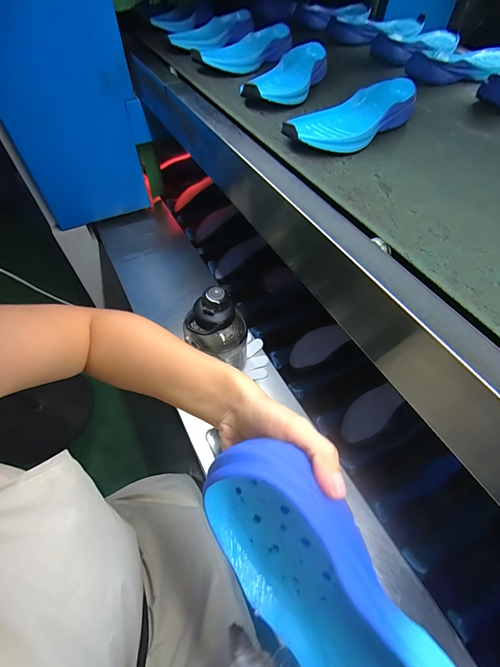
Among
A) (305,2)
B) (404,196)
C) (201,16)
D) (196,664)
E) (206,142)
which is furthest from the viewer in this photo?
(305,2)

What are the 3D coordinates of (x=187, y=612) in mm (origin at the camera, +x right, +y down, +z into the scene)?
(-70, 315, 354)

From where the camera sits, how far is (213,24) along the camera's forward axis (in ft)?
2.490

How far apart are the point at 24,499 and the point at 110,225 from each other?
2.938 feet

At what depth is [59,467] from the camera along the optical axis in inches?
8.76

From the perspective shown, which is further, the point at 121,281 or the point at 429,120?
the point at 121,281

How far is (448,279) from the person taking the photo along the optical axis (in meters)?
0.327

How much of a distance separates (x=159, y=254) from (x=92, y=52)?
43.7 centimetres

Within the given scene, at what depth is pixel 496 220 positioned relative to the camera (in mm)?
384

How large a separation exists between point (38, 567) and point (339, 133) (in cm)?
59.6

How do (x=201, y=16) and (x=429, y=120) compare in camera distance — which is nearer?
(x=429, y=120)

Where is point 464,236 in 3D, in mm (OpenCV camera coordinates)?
(251, -113, 367)

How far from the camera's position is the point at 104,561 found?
21.5 cm

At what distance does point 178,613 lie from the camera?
0.342 m

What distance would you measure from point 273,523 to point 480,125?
2.366 feet

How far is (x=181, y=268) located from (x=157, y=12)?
0.594 m

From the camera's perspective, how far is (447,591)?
0.539 meters

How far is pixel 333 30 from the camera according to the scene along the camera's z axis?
2.657ft

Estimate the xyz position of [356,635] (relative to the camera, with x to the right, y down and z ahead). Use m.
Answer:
(0.066, 0.188, 0.195)

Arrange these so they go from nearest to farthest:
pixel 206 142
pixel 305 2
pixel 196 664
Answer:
pixel 196 664 < pixel 206 142 < pixel 305 2

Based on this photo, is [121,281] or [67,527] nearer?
[67,527]

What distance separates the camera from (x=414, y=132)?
52.9cm

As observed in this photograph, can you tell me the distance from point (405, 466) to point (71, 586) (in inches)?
25.29
